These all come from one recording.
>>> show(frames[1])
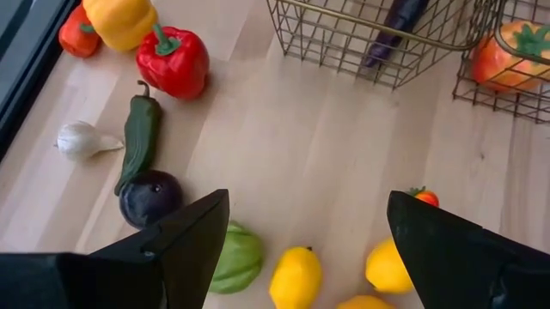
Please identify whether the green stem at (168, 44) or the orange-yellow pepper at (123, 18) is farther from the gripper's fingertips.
orange-yellow pepper
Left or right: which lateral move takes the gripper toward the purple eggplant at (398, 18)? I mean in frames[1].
right
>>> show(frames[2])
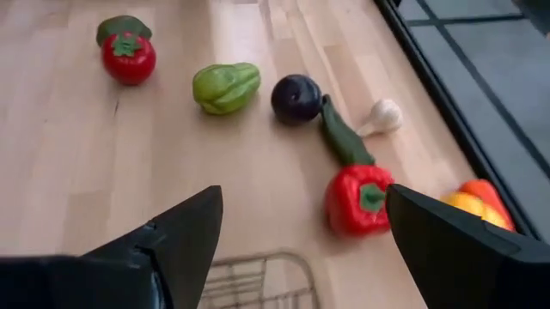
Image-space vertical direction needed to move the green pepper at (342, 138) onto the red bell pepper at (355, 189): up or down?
down
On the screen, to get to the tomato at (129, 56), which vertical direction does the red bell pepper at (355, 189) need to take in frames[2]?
up
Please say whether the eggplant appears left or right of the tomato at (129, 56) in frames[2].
right
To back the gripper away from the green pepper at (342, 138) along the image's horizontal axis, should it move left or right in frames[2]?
left
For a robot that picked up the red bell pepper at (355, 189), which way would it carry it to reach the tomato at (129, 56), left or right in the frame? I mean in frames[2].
left
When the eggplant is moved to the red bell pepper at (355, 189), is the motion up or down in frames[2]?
down
